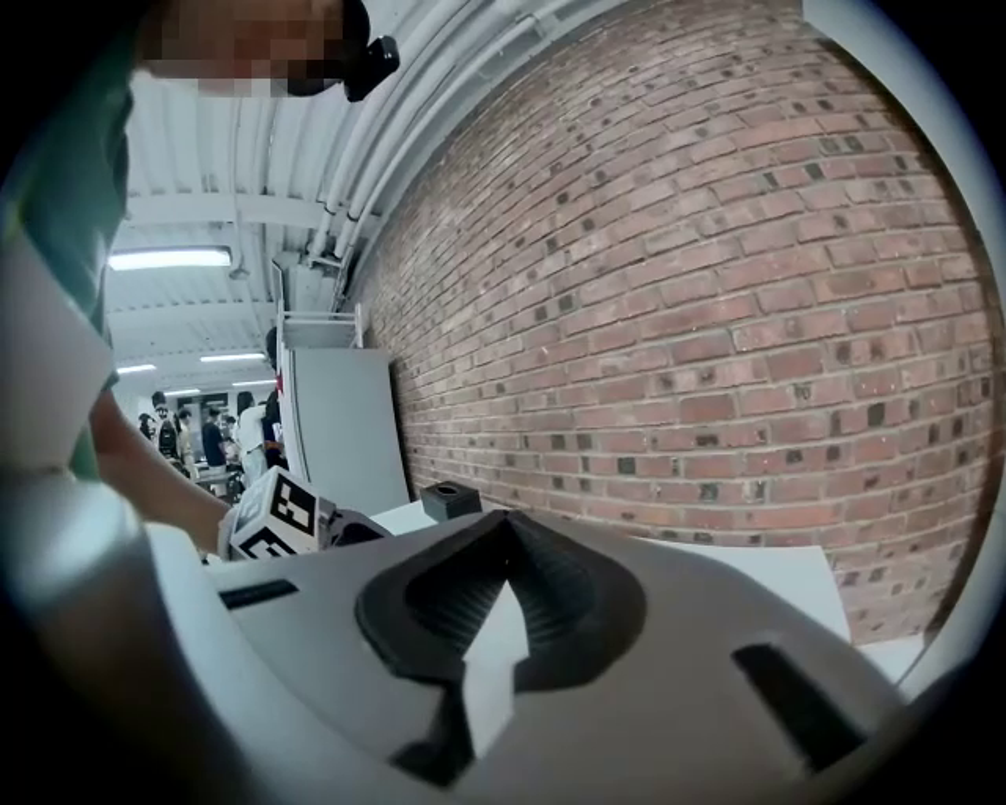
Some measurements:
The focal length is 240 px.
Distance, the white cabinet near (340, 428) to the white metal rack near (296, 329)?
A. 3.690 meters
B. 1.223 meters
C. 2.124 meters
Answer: B. 1.223 meters
